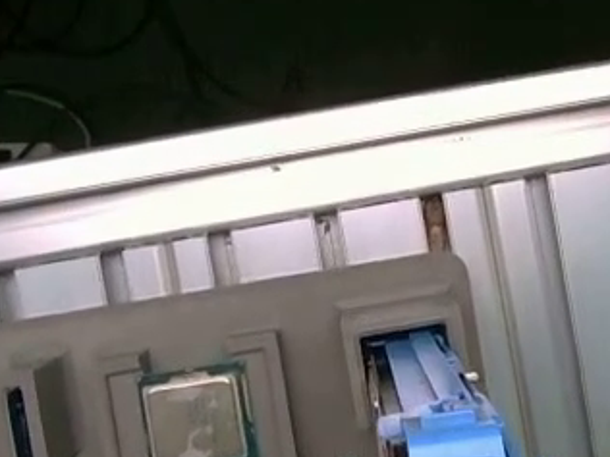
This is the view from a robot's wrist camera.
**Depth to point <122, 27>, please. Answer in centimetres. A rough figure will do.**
113 centimetres.

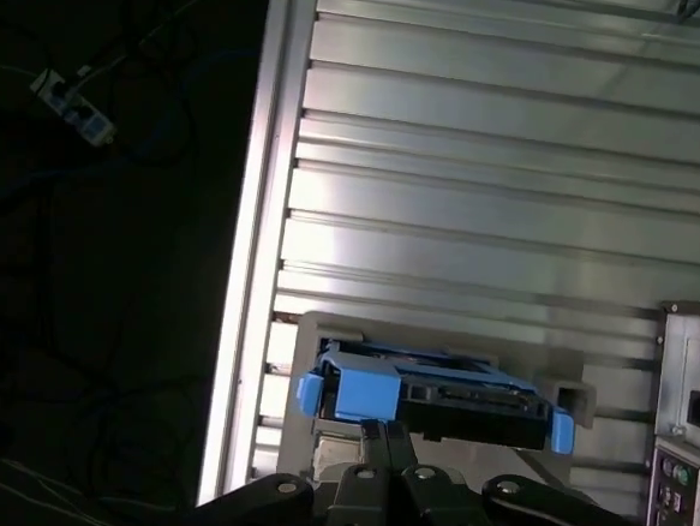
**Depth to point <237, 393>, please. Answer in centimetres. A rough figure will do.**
36 centimetres.

